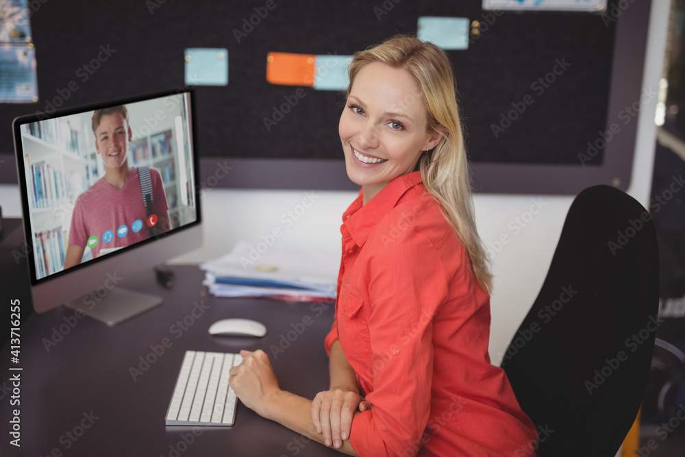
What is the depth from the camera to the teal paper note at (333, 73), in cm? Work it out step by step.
Edges: (315, 58), (352, 58)
Physical span across the line of sight ~ 9.7 cm
Span in pixels = 352 - 315 = 37 px
Focal length ~ 590 px
Depth = focal length * physical span / span in pixels = 590 * 9.7 / 37 = 154.7 cm
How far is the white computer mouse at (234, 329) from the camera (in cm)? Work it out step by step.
Edges: (209, 326), (266, 329)
Physical span across the line of sight ~ 11.6 cm
Span in pixels = sqrt((266 - 209)**2 + (329 - 326)**2) = 57 px
Depth = focal length * physical span / span in pixels = 590 * 11.6 / 57 = 120.1 cm
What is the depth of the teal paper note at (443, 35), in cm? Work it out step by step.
Edges: (417, 32), (468, 34)
Physical span across the line of sight ~ 13.2 cm
Span in pixels = sqrt((468 - 417)**2 + (34 - 32)**2) = 51 px
Depth = focal length * physical span / span in pixels = 590 * 13.2 / 51 = 152.7 cm
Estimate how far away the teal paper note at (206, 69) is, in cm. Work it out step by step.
Edges: (184, 66), (228, 66)
Physical span across the line of sight ~ 11.3 cm
Span in pixels = 228 - 184 = 44 px
Depth = focal length * physical span / span in pixels = 590 * 11.3 / 44 = 151.5 cm
